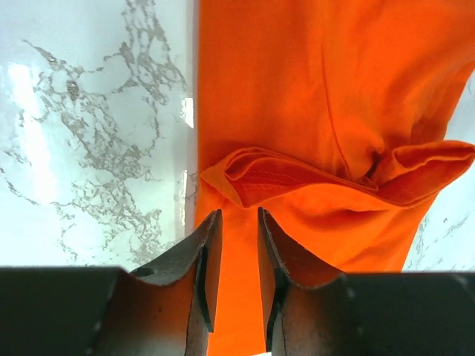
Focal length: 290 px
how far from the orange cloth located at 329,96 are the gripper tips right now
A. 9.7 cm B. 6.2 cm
A
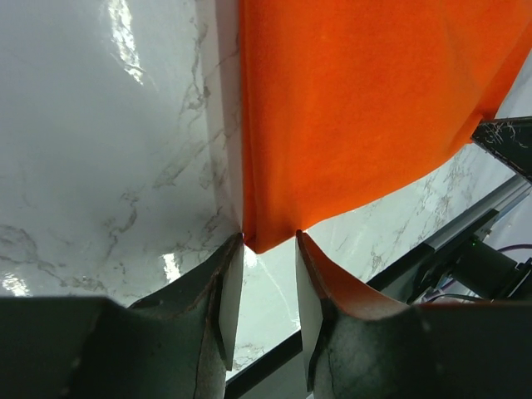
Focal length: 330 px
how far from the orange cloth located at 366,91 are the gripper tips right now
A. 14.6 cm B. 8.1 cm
B
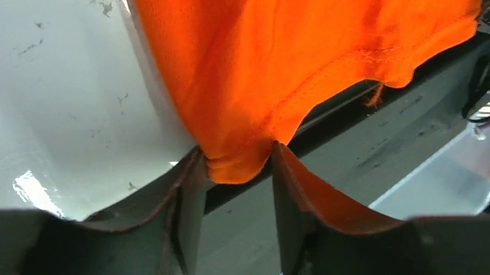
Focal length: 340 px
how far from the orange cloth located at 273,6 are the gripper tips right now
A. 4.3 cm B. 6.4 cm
B
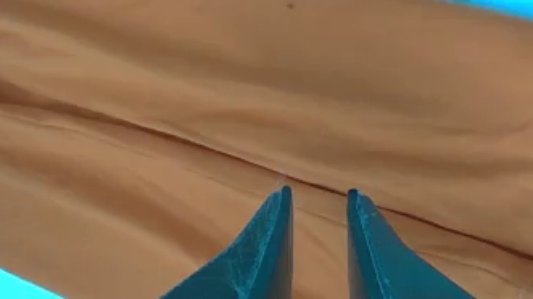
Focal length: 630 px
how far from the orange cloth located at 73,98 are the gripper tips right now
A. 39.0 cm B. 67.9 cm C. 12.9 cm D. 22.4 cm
D
